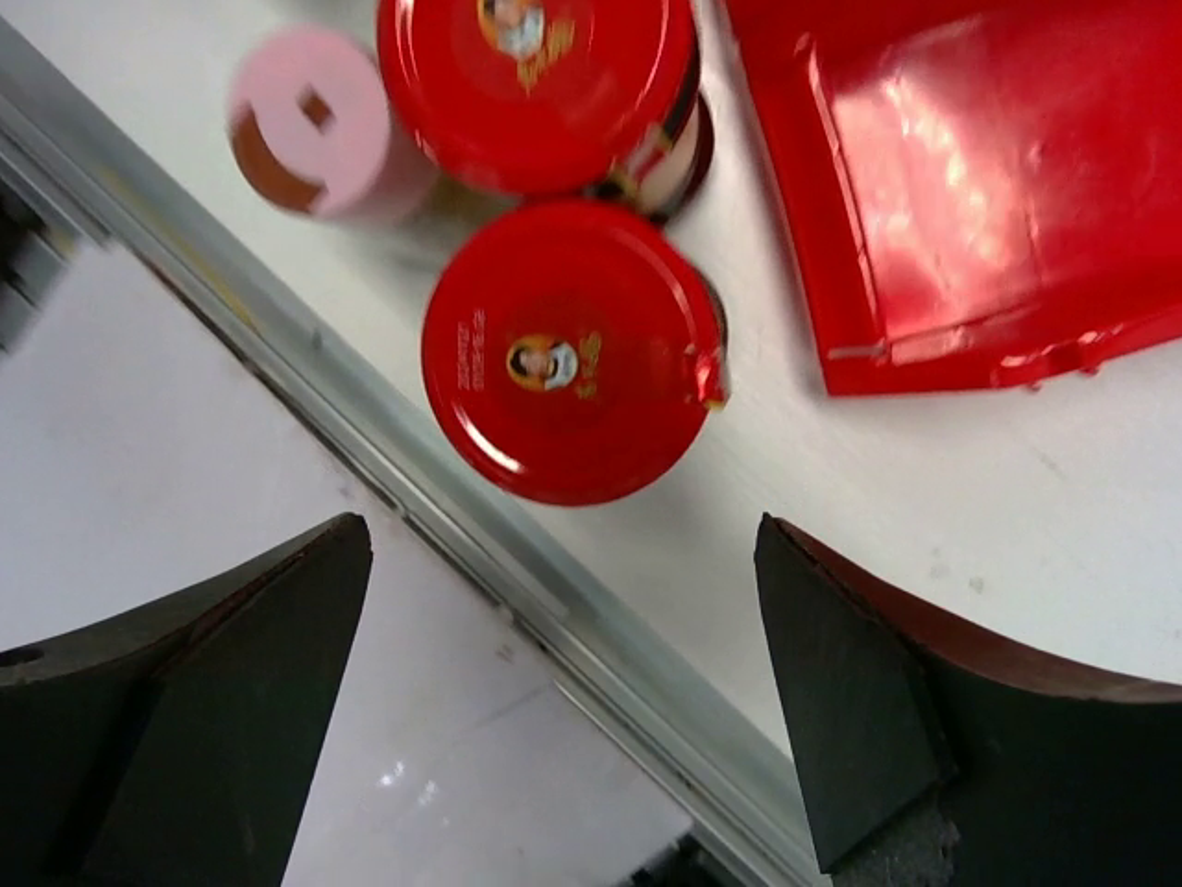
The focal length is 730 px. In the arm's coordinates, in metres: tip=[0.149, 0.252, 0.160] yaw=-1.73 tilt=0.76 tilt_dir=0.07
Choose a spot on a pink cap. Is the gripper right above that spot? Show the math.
Pink cap: at (322, 146)
Spot straight below the gripper: (575, 521)
Offset right in the image: about -0.073 m
Offset up in the image: about 0.089 m
Image right, in the arm's axes = (cos(yaw), sin(yaw)) = (cos(-1.73), sin(-1.73)) = (-0.159, -0.987)
Image up, in the arm's axes = (-sin(yaw), cos(yaw)) = (0.987, -0.159)
Move = offset right * image right + offset up * image up = -0.073 * (-0.159, -0.987) + 0.089 * (0.987, -0.159) = (0.099, 0.058) m
Goal = tip + move = (0.149, 0.252) + (0.099, 0.058) = (0.248, 0.310) m
Distance to move = sqrt(0.099^2 + 0.058^2) = 0.115 m
Lined up (within 0.02 m)? 0.115 >= 0.02, so no
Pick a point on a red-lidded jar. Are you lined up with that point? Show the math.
Red-lidded jar: at (577, 337)
Spot straight below the gripper: (575, 521)
Offset right in the image: about 0.002 m
Offset up in the image: about 0.040 m
Image right, in the arm's axes = (cos(yaw), sin(yaw)) = (cos(-1.73), sin(-1.73)) = (-0.159, -0.987)
Image up, in the arm's axes = (-sin(yaw), cos(yaw)) = (0.987, -0.159)
Move = offset right * image right + offset up * image up = 0.002 * (-0.159, -0.987) + 0.040 * (0.987, -0.159) = (0.039, -0.008) m
Goal = tip + move = (0.149, 0.252) + (0.039, -0.008) = (0.188, 0.244) m
Distance to move = sqrt(0.039^2 + (-0.008)^2) = 0.040 m
Lined up (within 0.02 m)? 0.040 >= 0.02, so no
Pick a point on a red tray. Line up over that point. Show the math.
Red tray: at (974, 152)
Spot straight below the gripper: (575, 521)
Offset right in the image: about 0.111 m
Offset up in the image: about 0.106 m
Image right, in the arm's axes = (cos(yaw), sin(yaw)) = (cos(-1.73), sin(-1.73)) = (-0.159, -0.987)
Image up, in the arm's axes = (-sin(yaw), cos(yaw)) = (0.987, -0.159)
Move = offset right * image right + offset up * image up = 0.111 * (-0.159, -0.987) + 0.106 * (0.987, -0.159) = (0.087, -0.126) m
Goal = tip + move = (0.149, 0.252) + (0.087, -0.126) = (0.236, 0.126) m
Distance to move = sqrt(0.087^2 + (-0.126)^2) = 0.153 m
Lined up before moving (within 0.02 m)? 0.153 >= 0.02, so no
